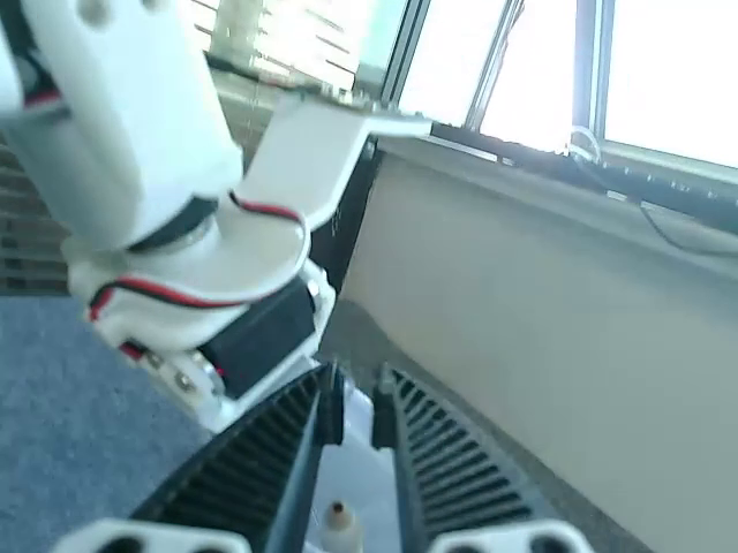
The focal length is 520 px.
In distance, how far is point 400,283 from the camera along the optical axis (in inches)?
27.24

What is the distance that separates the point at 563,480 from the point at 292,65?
56.9 cm

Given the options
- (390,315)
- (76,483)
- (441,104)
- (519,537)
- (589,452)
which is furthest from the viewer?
(441,104)

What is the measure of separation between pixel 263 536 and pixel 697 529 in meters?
0.461

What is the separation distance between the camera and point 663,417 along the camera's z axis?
0.436m

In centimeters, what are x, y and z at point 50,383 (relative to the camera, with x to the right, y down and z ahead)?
(-26.7, 8.5, 41.9)

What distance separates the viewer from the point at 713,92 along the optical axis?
787 millimetres

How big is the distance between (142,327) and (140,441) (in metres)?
0.314

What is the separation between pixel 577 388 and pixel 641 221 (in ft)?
0.558

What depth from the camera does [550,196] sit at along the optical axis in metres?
0.493

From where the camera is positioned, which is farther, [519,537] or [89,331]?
[89,331]

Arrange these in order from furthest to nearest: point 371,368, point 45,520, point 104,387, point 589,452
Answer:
point 371,368 → point 589,452 → point 104,387 → point 45,520

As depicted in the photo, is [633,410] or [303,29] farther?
[303,29]

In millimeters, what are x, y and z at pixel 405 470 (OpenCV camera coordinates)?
(4, 34, 92)

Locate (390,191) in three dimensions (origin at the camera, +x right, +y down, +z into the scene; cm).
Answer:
(1.0, -11.7, 71.5)

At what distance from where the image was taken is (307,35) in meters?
0.650

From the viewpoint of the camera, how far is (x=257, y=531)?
79mm

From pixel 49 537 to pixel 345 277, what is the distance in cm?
53.2

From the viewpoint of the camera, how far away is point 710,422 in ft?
1.343

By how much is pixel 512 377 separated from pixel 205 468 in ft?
1.636

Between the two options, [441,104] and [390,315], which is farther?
[441,104]

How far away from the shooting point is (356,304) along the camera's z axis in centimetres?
76.8

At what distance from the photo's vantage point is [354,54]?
2.267 ft
